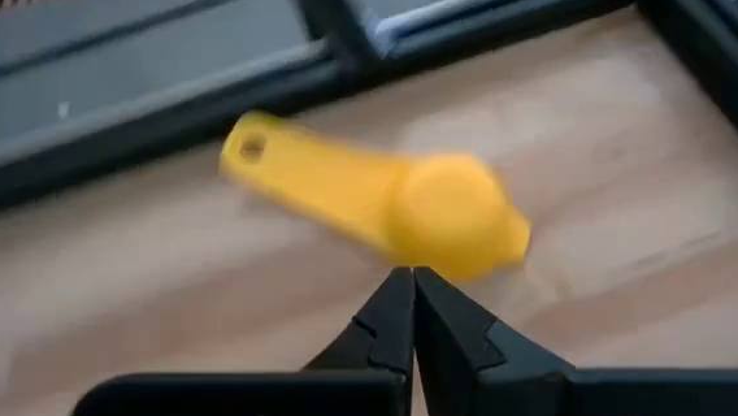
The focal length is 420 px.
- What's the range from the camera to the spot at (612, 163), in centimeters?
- roughly 18.2 centimeters
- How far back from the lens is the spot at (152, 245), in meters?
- roughly 0.197 meters
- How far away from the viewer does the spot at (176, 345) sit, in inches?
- roughly 6.9 inches
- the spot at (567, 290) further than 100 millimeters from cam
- yes
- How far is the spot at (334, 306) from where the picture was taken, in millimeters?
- roughly 174 millimeters
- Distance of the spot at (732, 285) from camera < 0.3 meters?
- yes
